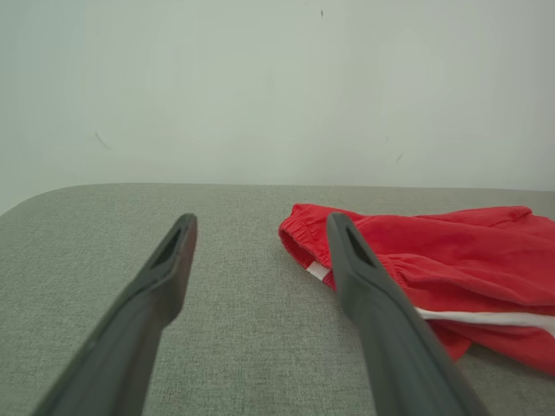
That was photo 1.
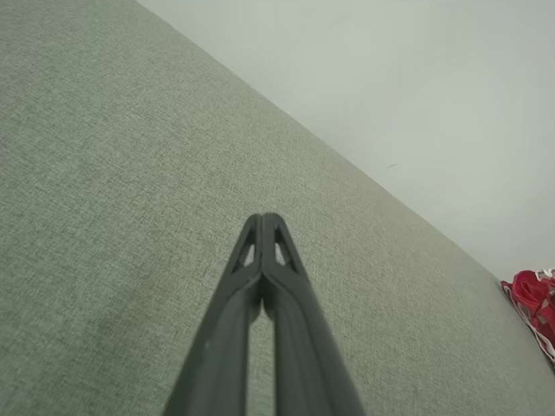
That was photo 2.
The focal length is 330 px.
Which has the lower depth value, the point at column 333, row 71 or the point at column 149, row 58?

point at column 149, row 58

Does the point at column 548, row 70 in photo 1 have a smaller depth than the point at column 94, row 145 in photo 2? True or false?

False.

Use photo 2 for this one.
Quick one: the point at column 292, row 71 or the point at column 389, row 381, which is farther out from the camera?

point at column 292, row 71

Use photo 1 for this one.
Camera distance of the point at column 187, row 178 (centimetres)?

61.7

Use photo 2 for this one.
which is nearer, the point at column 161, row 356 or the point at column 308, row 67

point at column 161, row 356

